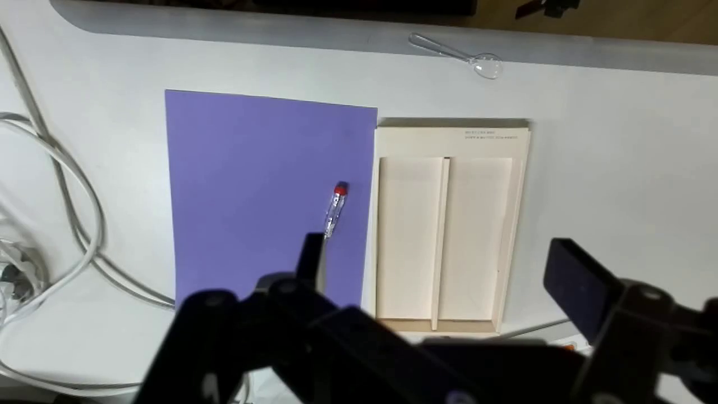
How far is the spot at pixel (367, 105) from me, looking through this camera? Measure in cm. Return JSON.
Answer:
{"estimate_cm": 50.5}
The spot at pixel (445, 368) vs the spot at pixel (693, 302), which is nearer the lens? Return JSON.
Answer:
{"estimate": "spot at pixel (445, 368)"}
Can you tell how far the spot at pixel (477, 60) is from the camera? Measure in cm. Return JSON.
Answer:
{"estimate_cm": 49.0}
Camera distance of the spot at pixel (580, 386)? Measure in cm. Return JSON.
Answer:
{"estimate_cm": 7.3}
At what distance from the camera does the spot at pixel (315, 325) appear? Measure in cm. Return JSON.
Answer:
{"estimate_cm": 9.3}
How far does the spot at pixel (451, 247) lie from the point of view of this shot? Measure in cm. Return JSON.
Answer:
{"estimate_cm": 55.7}
